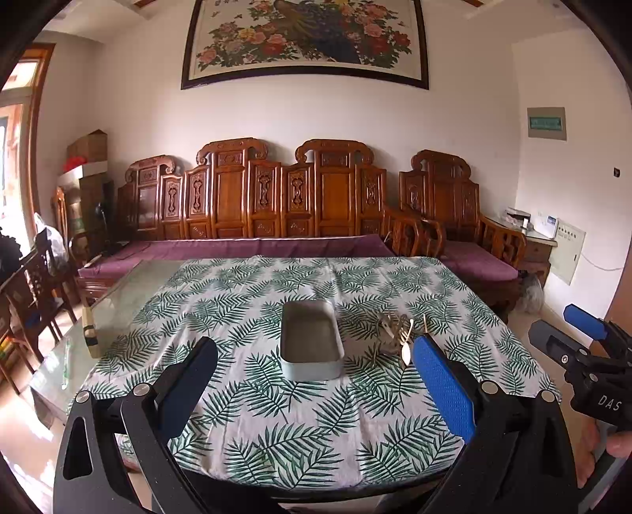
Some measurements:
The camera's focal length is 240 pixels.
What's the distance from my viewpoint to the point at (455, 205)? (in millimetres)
Approximately 1566 millimetres.

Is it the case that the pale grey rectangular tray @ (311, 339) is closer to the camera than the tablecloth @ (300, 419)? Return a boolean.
false

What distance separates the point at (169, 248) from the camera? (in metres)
1.386 metres.

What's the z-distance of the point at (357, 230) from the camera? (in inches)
I'd estimate 63.0 inches.

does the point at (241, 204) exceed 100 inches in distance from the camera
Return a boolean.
false

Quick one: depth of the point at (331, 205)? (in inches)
Its depth is about 61.4 inches.

